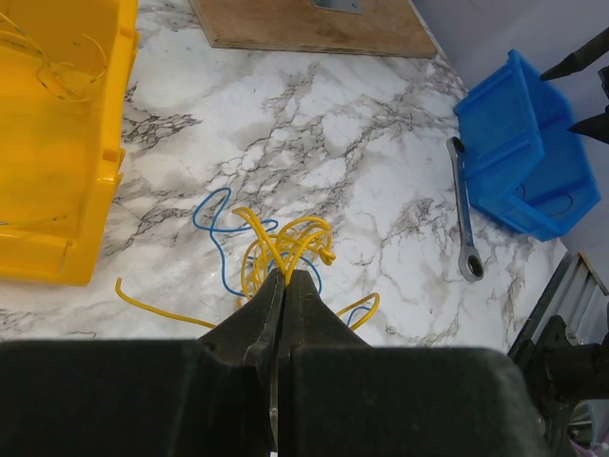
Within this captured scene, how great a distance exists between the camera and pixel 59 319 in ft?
0.719

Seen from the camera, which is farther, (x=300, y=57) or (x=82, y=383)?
(x=300, y=57)

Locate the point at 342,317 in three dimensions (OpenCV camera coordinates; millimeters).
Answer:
(31, 76, 334)

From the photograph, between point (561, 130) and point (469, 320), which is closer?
point (469, 320)

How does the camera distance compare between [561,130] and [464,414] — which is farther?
[561,130]

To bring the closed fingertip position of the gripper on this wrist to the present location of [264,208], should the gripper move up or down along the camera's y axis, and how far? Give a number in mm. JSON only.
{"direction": "up", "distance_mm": 40}

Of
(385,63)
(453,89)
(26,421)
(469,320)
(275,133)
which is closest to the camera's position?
(26,421)

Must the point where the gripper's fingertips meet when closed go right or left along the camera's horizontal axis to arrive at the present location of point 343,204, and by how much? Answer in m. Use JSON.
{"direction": "right", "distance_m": 0.045}

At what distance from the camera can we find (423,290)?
0.408 m

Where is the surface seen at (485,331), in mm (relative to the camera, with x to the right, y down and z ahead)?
(214, 118, 444)

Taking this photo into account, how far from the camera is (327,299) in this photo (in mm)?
333

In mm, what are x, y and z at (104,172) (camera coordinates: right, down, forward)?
(-103, -30, 187)

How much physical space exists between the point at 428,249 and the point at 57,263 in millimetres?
368

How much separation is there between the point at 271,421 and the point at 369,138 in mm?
423

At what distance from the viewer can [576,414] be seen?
484mm

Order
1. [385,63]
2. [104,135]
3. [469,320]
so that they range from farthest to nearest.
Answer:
[385,63] > [469,320] > [104,135]

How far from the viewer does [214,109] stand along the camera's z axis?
0.342 m

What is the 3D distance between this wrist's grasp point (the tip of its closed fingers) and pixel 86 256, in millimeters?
124

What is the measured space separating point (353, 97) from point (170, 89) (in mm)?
235

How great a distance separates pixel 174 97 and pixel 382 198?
0.240 m

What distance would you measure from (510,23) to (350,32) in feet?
1.062

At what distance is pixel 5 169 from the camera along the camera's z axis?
0.751ft

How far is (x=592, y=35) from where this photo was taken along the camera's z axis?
1.849 feet

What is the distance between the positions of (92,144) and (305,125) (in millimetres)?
229

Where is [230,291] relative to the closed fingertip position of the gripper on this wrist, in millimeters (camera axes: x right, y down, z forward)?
(-52, 26, 136)

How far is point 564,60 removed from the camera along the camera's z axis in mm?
434

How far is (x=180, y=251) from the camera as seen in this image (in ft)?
0.901
